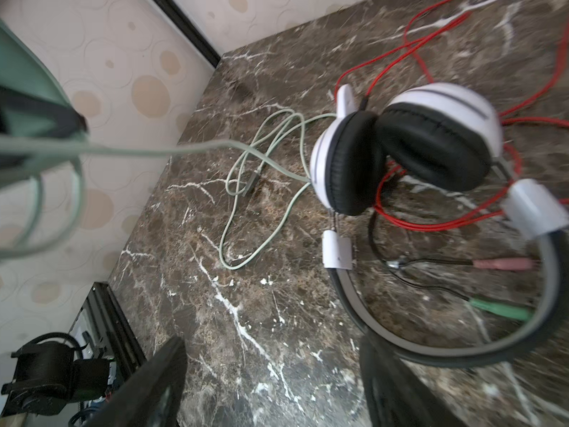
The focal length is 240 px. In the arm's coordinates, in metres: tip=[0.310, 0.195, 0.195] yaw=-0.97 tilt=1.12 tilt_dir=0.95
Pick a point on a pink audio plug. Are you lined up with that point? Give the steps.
Pink audio plug: pixel (502, 264)
Where the gripper would land, going straight down: (385, 353)
Error right in the image ~ 0.107 m
Error up in the image ~ 0.057 m
Image right, in the arm's axes = (cos(yaw), sin(yaw)) = (cos(-0.97), sin(-0.97)) = (0.565, -0.825)
Image up, in the arm's axes = (-sin(yaw), cos(yaw)) = (0.825, 0.565)
Move = error right * image right + error up * image up = 0.107 * (0.565, -0.825) + 0.057 * (0.825, 0.565) = (0.107, -0.056) m
Goal = tip + move = (0.310, 0.195) + (0.107, -0.056) = (0.417, 0.139) m
Distance to move = sqrt(0.107**2 + (-0.056)**2) = 0.121 m
Lined up (within 0.02 m)? 0.121 >= 0.02, so no
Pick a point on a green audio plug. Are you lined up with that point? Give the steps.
Green audio plug: pixel (498, 309)
Where the gripper would land, going straight down: (385, 353)
Error right in the image ~ 0.092 m
Error up in the image ~ 0.027 m
Image right, in the arm's axes = (cos(yaw), sin(yaw)) = (cos(-0.97), sin(-0.97)) = (0.565, -0.825)
Image up, in the arm's axes = (-sin(yaw), cos(yaw)) = (0.825, 0.565)
Move = error right * image right + error up * image up = 0.092 * (0.565, -0.825) + 0.027 * (0.825, 0.565) = (0.074, -0.061) m
Goal = tip + move = (0.310, 0.195) + (0.074, -0.061) = (0.384, 0.134) m
Distance to move = sqrt(0.074**2 + (-0.061)**2) = 0.096 m
Lined up (within 0.02 m)? 0.096 >= 0.02, so no
